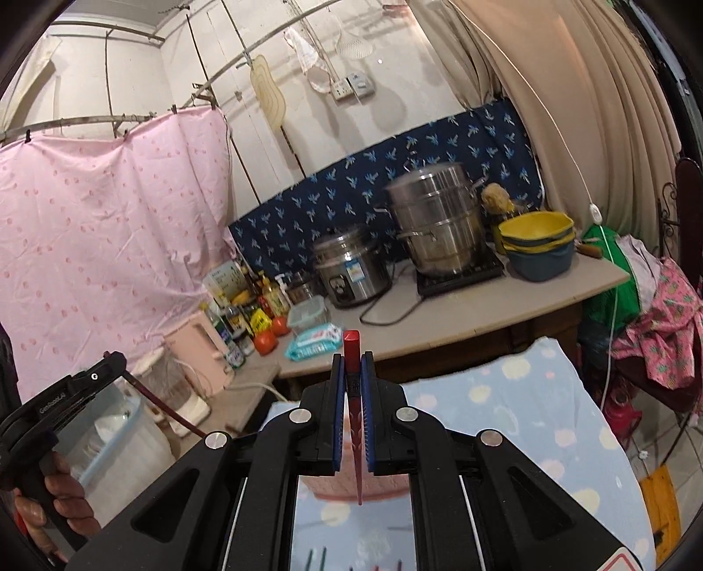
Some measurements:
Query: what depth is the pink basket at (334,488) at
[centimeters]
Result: 33.4 centimetres.
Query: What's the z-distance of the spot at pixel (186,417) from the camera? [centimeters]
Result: 60.6 centimetres.
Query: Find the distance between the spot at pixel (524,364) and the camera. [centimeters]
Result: 45.1 centimetres.
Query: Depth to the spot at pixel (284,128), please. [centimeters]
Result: 110.2 centimetres.
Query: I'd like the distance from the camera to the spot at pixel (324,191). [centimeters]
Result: 109.8 centimetres.
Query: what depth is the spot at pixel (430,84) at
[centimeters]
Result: 90.2 centimetres.
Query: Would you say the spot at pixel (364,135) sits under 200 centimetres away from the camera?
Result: Yes.
